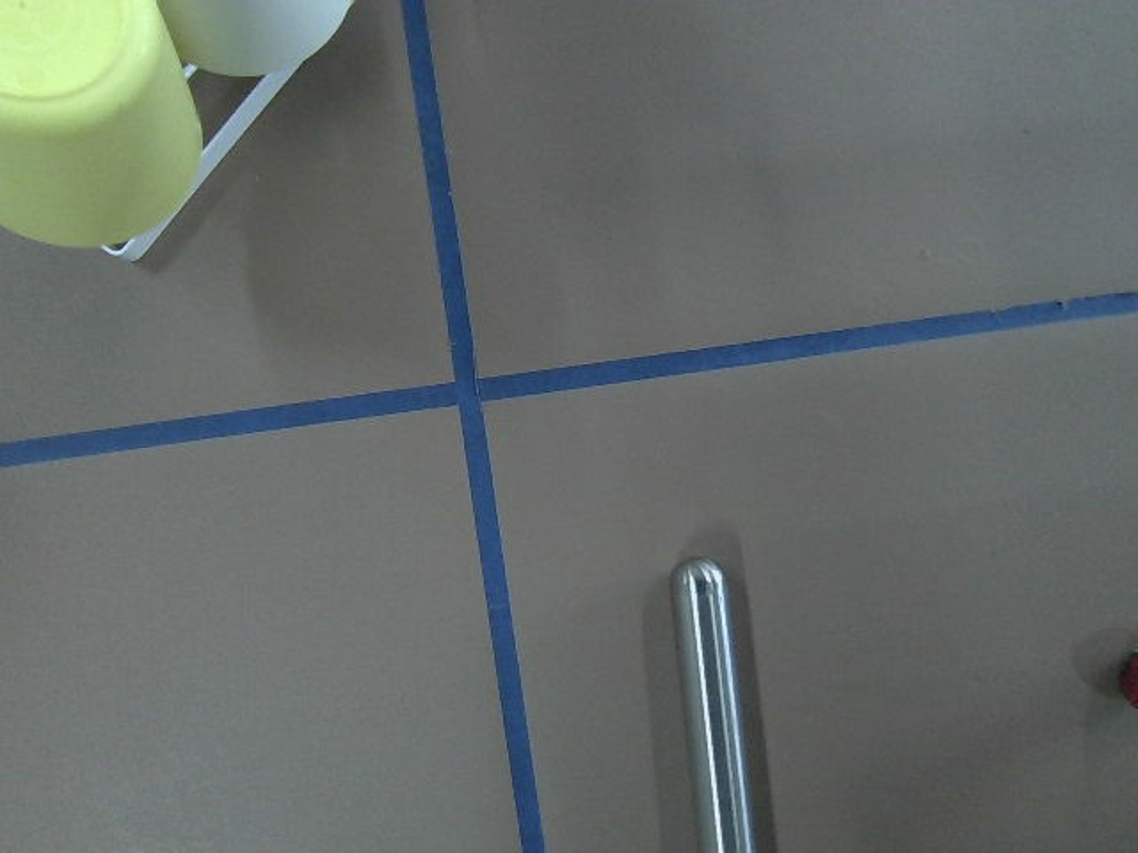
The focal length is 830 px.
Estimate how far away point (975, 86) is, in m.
0.361
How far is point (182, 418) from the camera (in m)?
0.343
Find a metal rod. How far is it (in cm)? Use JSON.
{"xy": [708, 676], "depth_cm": 35.0}
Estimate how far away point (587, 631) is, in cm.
35.7
